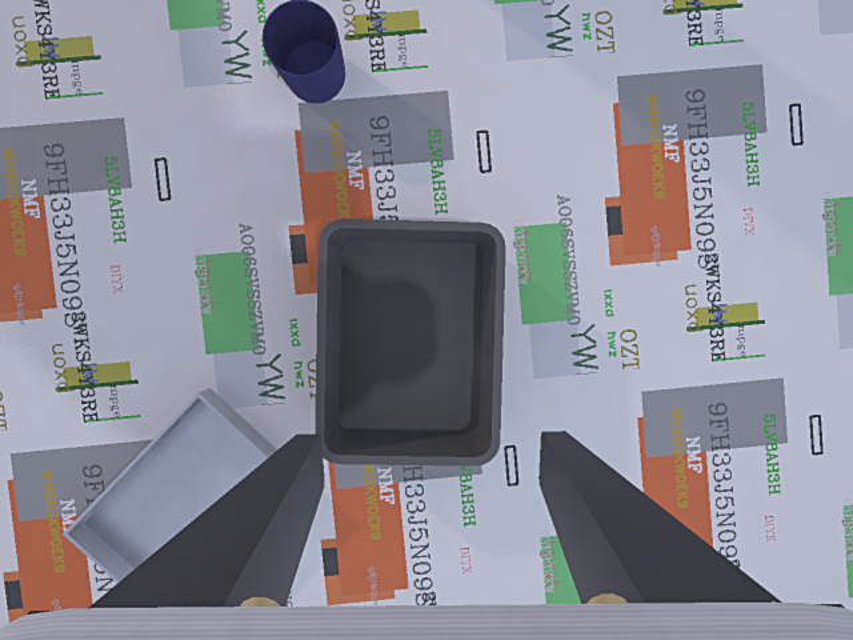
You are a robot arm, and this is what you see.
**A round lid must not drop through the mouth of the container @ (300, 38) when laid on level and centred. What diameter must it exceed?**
39 mm

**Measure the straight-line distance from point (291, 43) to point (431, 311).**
181 mm

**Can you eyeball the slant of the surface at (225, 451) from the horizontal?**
0°

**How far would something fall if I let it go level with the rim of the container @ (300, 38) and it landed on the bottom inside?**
34 mm

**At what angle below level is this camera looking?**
88°

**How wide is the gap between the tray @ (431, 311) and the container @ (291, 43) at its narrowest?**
81 mm

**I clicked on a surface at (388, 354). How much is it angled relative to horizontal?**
0°

